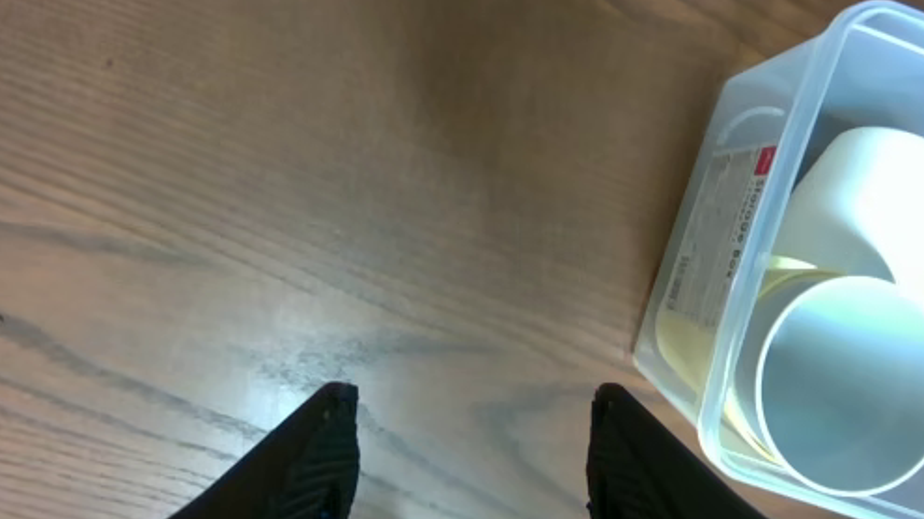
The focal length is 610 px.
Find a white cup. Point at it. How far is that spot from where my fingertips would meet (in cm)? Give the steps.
Where the fingertips would meet: pixel (456, 420), depth: about 9.5 cm
White cup: pixel (842, 378), depth: about 22.5 cm
Ahead = object depth - fingertip depth = 22.5 - 9.5 = 13.0 cm
Right of the fingertips: about 14.3 cm
Down from the fingertips: about 3.1 cm
Straight-line distance = sqrt(ahead^2 + right^2 + down^2) = sqrt(13.0^2 + 14.3^2 + 3.1^2) = 19.6 cm
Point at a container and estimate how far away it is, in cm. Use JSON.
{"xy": [896, 70], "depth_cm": 24.3}
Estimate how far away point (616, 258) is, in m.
0.31
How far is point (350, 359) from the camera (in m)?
0.30
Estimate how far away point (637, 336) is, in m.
0.32
